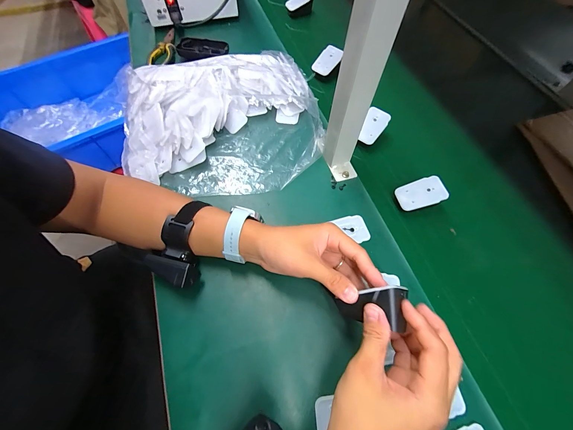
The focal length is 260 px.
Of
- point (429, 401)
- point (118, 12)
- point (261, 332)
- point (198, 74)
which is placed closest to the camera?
point (429, 401)

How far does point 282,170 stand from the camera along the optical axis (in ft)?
1.462

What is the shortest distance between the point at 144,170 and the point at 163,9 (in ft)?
1.495

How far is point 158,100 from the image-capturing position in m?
0.455

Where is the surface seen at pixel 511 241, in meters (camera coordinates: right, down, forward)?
(0.339, 0.040, 0.390)

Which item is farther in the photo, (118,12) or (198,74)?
(118,12)

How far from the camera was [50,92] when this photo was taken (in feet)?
2.891

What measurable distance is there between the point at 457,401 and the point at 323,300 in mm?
184

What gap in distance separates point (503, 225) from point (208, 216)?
0.441 m

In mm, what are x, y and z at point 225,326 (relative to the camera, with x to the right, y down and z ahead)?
(-78, 143, 333)

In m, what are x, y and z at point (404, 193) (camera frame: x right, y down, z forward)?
(0.186, -0.033, 0.409)

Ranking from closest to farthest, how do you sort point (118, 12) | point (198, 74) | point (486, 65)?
point (198, 74) → point (486, 65) → point (118, 12)

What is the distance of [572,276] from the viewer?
366mm

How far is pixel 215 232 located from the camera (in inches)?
12.82

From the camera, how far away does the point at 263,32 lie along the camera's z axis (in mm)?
680

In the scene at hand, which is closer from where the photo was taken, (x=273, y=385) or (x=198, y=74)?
(x=273, y=385)

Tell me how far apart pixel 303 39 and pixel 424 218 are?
0.642m

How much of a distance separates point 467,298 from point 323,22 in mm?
790

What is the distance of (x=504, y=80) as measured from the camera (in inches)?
24.17

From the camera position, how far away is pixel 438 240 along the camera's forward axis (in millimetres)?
404

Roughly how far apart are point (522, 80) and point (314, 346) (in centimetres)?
74.7

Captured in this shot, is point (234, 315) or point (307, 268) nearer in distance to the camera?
point (307, 268)

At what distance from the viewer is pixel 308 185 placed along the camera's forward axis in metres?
0.437
